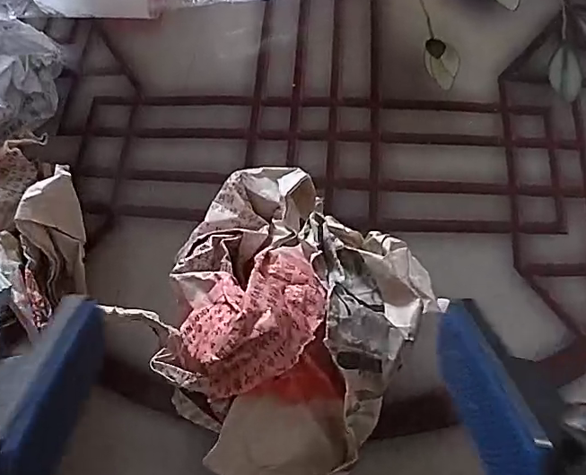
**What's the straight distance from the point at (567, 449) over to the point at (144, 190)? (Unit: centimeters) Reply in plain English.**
Just about 16.0 centimetres.

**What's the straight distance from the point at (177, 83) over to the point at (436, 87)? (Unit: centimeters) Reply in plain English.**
Just about 9.9 centimetres.

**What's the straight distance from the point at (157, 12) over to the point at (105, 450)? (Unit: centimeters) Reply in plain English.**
Just about 16.7 centimetres.

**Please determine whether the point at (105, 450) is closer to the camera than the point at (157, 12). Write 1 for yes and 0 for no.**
1

